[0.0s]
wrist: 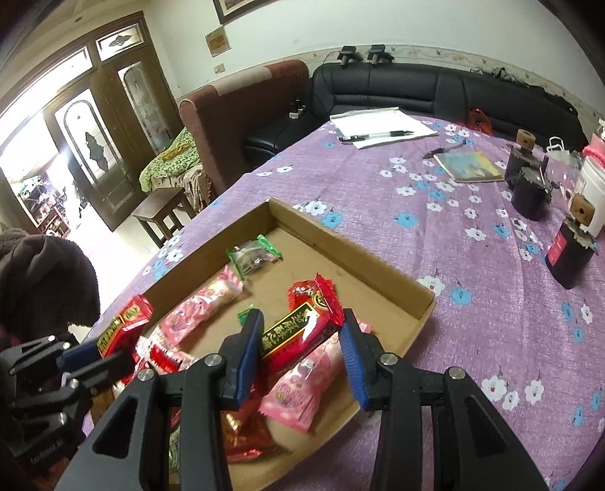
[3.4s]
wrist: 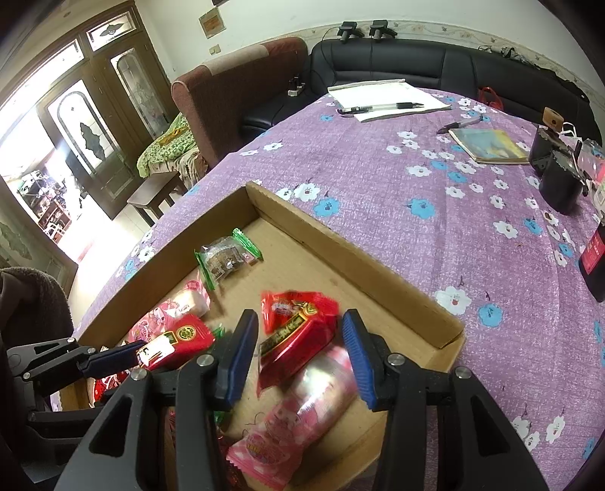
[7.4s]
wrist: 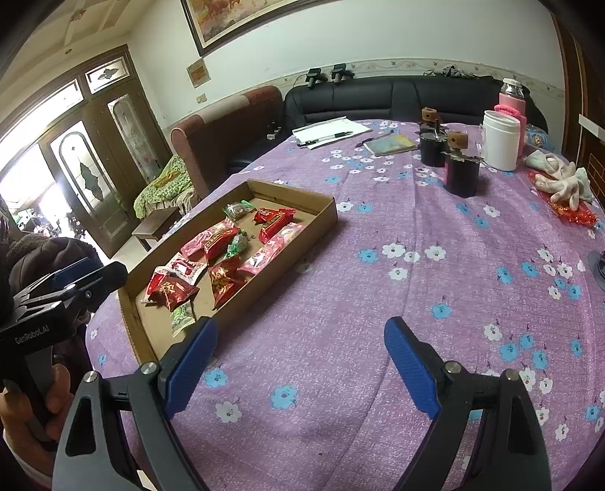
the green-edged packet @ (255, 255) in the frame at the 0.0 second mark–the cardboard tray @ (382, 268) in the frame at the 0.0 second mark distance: 12.4 cm.
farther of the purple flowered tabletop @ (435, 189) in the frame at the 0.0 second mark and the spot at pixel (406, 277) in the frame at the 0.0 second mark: The purple flowered tabletop @ (435, 189) in the frame at the 0.0 second mark.
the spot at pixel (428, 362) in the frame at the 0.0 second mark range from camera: 14.5 cm.
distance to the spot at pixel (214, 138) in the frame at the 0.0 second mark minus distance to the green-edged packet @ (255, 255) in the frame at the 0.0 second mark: 84.9 cm.
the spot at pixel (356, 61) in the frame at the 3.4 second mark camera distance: 94.0 cm.
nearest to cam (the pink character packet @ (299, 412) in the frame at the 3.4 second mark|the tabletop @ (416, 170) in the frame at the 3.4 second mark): The pink character packet.
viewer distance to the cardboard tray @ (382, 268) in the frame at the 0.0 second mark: 17.0 cm.
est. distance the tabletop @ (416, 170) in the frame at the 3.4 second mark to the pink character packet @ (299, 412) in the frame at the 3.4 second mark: 24.0 cm.
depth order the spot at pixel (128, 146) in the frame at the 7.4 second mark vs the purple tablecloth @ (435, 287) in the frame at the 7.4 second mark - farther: The spot at pixel (128, 146) in the frame at the 7.4 second mark.
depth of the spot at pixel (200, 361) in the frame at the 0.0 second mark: 7.5 cm.
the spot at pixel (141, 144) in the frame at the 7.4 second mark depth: 239.1 cm.
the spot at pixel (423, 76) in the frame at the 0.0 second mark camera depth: 84.9 cm.
